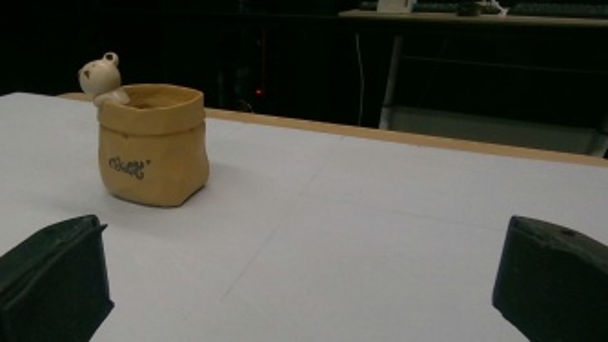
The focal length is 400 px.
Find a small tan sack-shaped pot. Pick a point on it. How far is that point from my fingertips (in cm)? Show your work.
Where the fingertips would meet: pixel (298, 241), depth ≈ 11.2 cm
Small tan sack-shaped pot: pixel (153, 159), depth ≈ 28.0 cm
Forward = object depth - fingertip depth = 28.0 - 11.2 = 16.8 cm
Right of the fingertips ≈ -8.9 cm
Down from the fingertips ≈ -4.8 cm
Straight-line distance = √(forward² + right² + down²) = √(16.8² + (-8.9)² + (-4.8)²) = 19.6 cm
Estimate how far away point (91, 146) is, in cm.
41.2
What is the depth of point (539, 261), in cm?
7.8
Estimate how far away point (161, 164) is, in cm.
28.3
